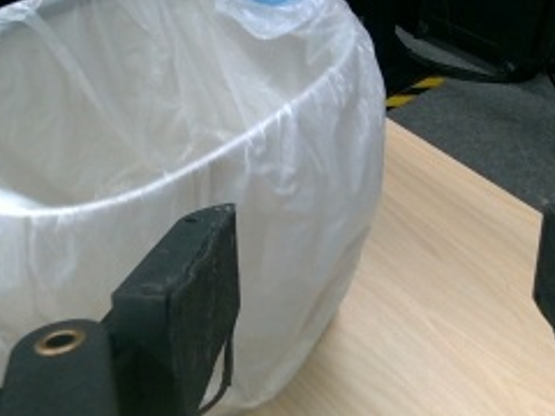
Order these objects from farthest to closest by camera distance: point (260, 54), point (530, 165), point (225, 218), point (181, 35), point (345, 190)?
point (530, 165), point (181, 35), point (260, 54), point (345, 190), point (225, 218)

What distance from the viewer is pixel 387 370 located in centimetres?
37.6

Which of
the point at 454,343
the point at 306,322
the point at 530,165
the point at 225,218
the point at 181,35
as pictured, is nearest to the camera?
the point at 225,218

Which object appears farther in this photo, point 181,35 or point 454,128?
point 454,128

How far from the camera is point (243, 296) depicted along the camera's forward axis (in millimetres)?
236

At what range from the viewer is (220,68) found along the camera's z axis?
36.2cm

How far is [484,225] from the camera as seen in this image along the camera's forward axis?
0.463m

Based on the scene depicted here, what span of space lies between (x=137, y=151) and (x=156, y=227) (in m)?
0.209

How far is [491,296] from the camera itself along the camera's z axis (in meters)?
0.409

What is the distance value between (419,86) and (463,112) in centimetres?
19.1

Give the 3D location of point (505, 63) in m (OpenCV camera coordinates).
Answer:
(0.786, -0.500, 1.641)

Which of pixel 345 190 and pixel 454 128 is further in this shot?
pixel 454 128

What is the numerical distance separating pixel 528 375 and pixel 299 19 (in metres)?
0.303

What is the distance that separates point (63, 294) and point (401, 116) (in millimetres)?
1484

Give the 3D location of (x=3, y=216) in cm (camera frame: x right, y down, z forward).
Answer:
(-9.1, 0.3, 18.2)

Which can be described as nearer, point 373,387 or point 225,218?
point 225,218

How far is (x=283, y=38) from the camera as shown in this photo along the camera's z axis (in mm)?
279

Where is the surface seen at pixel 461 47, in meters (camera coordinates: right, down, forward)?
(0.665, -0.582, 1.740)

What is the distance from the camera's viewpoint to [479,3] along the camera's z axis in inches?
62.65

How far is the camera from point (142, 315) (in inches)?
2.77

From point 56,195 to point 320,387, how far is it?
0.228m

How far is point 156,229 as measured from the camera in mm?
191

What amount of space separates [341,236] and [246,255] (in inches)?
1.87
